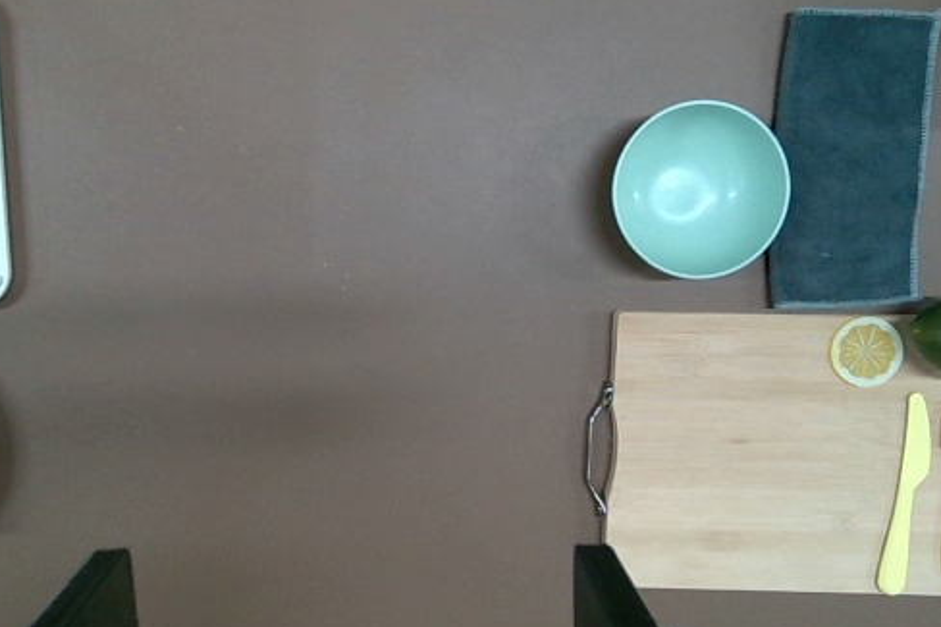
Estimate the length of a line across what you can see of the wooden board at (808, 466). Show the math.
True size: about 23.6 cm
Edge pixels: (805, 591), (813, 315)
Size in the image = sqrt((813 - 805)^2 + (591 - 315)^2) = 276 px
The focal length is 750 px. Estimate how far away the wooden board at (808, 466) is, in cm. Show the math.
Depth = focal length * true size / size in the image = 750 * 23.6 / 276 = 64.1 cm
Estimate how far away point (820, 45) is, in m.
0.589
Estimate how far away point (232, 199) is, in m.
0.616
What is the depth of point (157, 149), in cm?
61.3
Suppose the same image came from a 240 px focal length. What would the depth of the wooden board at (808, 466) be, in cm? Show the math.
Depth = focal length * true size / size in the image = 240 * 23.6 / 276 = 20.5 cm
